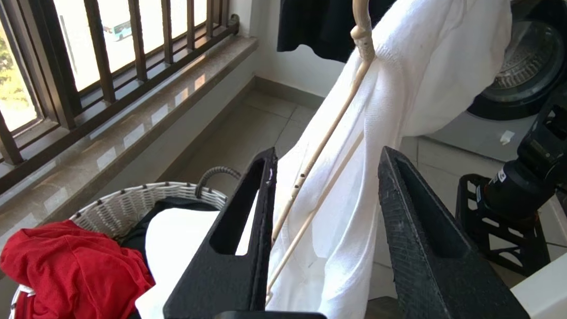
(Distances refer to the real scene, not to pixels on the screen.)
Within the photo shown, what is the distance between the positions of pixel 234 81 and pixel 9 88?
0.799 m

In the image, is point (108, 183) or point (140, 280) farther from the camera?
point (108, 183)

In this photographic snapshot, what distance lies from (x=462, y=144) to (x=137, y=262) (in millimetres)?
1490

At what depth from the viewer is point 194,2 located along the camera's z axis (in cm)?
109.4

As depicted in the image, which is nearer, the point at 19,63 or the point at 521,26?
the point at 19,63

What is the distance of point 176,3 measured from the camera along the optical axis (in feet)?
3.496

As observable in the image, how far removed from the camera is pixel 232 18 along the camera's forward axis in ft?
4.480

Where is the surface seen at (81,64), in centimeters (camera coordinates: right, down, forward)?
(-45.8, -21.6, 78.6)

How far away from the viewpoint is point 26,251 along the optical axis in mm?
477

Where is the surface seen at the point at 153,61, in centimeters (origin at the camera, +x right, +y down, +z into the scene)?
(-39.0, -29.6, 103.5)

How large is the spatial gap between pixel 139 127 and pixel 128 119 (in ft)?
0.128

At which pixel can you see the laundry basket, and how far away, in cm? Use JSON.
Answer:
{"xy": [138, 203], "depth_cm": 65.6}

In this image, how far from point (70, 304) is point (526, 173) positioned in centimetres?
69.9

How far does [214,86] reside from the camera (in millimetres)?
1177

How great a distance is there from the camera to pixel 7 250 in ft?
1.584

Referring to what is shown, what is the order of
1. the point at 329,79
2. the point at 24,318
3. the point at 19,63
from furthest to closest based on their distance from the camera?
the point at 329,79
the point at 19,63
the point at 24,318

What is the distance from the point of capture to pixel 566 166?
0.466 m

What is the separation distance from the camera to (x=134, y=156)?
0.865 m
